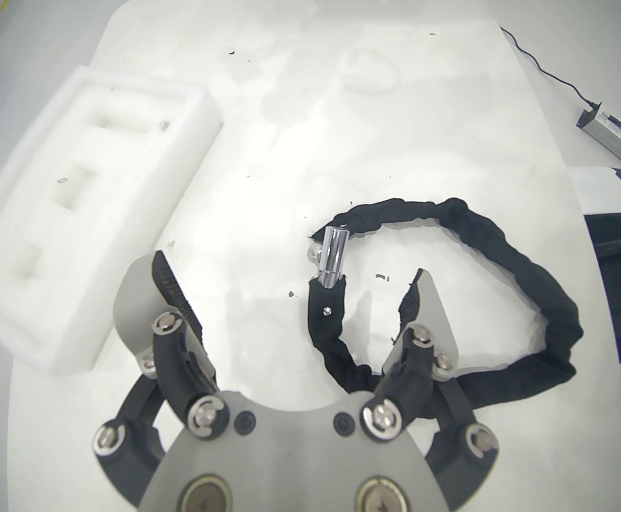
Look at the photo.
| the spot at (521, 276) distance from viewpoint | 19.0 cm. |
| camera range to the spot at (480, 182) | 22.3 cm. |
| distance camera to the spot at (163, 140) | 22.0 cm. |
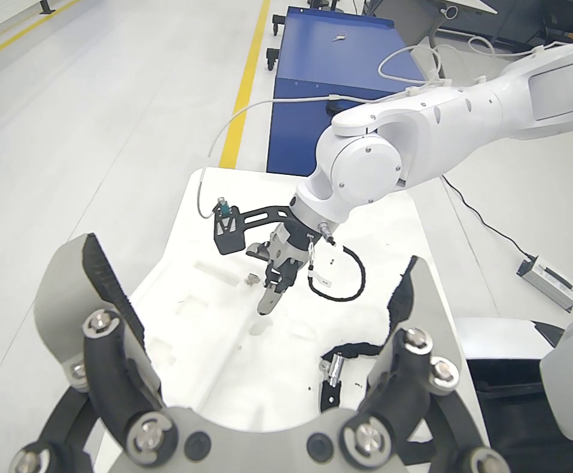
| the spot at (487, 129) distance from viewpoint | 34.3 cm. |
| camera range to the spot at (27, 46) | 240.1 cm. |
| distance camera to the spot at (218, 295) | 51.2 cm. |
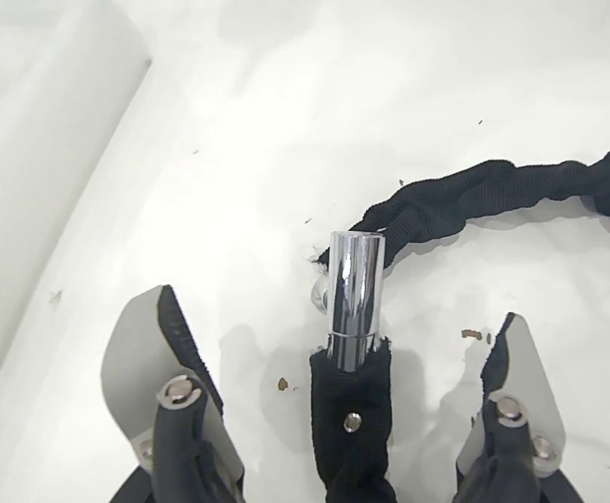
| the spot at (62, 444) distance from viewpoint | 16.3 cm. |
| camera range to the spot at (465, 4) | 19.9 cm. |
| distance camera to the spot at (69, 5) | 21.2 cm. |
